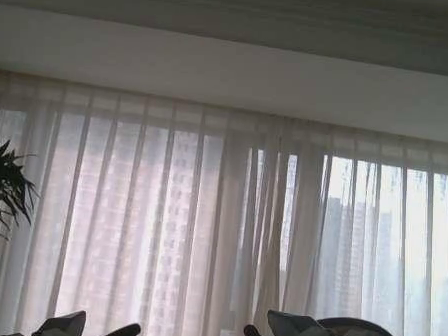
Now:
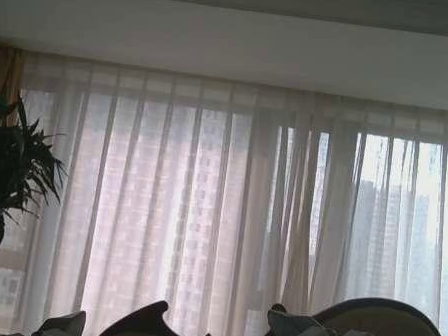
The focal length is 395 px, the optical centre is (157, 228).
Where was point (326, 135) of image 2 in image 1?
[294, 157]
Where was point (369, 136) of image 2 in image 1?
[335, 158]
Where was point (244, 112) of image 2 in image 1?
[216, 134]
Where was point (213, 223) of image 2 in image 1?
[186, 239]
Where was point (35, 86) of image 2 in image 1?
[6, 105]
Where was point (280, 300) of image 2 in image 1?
[252, 319]
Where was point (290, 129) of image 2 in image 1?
[260, 151]
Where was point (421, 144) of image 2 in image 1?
[383, 166]
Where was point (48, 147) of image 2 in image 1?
[19, 168]
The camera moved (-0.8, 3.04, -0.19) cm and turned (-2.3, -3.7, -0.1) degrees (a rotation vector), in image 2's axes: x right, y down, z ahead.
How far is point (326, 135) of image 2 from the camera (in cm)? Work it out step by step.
Same point in image 1: (294, 157)
Lens distortion: small
Without the rotation = (294, 157) rotated by (2.3, 3.7, 0.1) degrees = (325, 139)
Disparity in y = 139 - 135 = 4 px, too small to triangulate
Depth by eye ≈ 257.2 cm
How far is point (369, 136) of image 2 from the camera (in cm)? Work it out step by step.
Same point in image 1: (335, 158)
Lens distortion: small
Without the rotation = (335, 158) rotated by (2.3, 3.7, 0.1) degrees = (368, 139)
Disparity in y = 139 - 136 = 3 px, too small to triangulate
Depth by eye ≈ 256.8 cm
